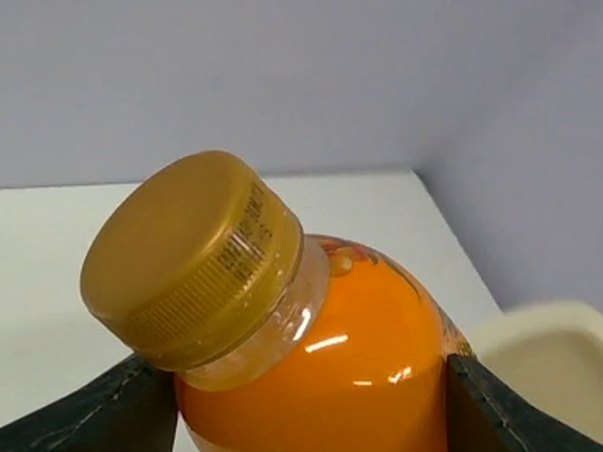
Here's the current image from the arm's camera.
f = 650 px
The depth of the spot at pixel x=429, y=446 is 12.7 centimeters.
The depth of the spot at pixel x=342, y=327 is 12.2 centimeters.
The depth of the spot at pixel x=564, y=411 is 45.3 centimeters.
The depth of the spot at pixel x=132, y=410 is 11.2 centimeters.
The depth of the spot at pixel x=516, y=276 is 90.0 centimeters.
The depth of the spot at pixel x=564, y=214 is 84.8 centimeters.
